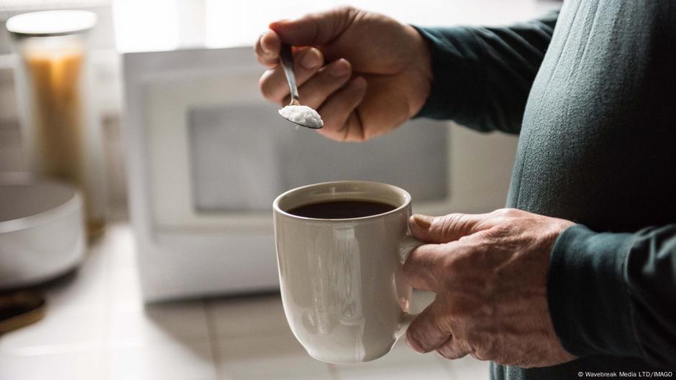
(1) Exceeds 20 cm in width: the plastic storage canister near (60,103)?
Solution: Nope.
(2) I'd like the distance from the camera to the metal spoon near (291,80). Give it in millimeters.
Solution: It's roughly 831 mm from the lens.
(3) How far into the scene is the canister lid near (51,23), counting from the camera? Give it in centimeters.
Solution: 155.5 cm.
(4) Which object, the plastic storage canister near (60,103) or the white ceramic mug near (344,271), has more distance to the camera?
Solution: Farther: the plastic storage canister
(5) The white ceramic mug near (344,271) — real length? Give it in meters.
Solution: I'd put the white ceramic mug near (344,271) at 0.105 m.
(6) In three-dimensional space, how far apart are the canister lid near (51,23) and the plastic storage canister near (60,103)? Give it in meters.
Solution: roughly 0.109 m
